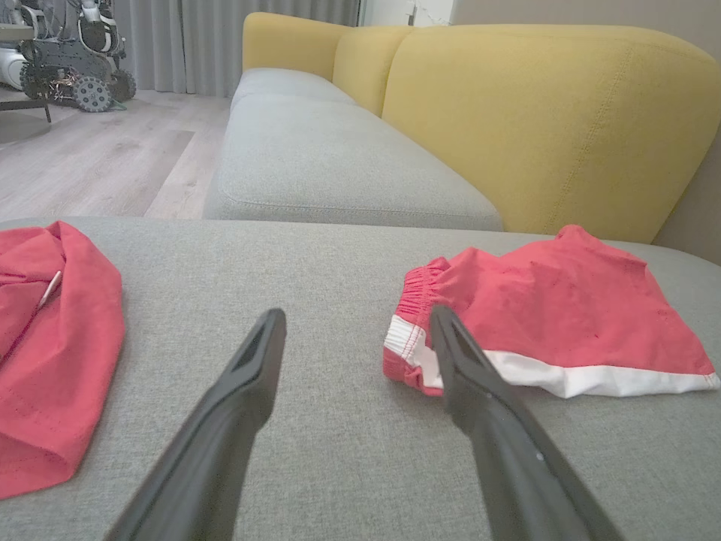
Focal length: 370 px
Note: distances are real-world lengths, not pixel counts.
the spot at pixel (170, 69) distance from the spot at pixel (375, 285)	3634 mm
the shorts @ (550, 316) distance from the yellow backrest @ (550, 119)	534 mm
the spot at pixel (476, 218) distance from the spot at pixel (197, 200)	1056 mm
